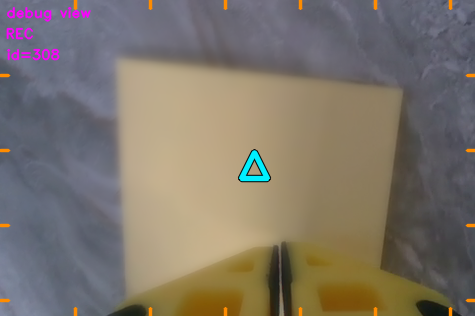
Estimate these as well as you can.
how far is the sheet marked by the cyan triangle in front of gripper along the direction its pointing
2.5cm forward.
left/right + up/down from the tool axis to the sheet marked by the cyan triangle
The move is 0.7cm to the left and 1.2cm up.
